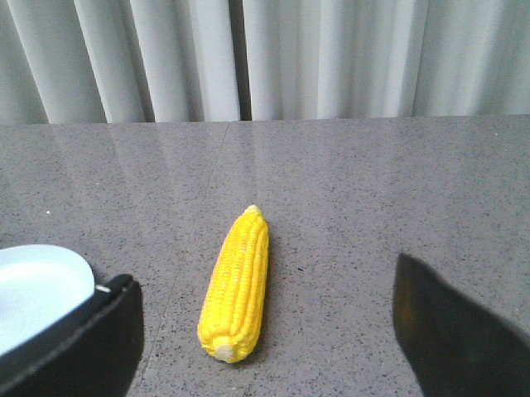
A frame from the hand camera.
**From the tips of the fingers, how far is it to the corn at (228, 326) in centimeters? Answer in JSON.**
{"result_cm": 20.3}

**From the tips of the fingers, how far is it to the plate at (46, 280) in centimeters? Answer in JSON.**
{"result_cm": 37.0}

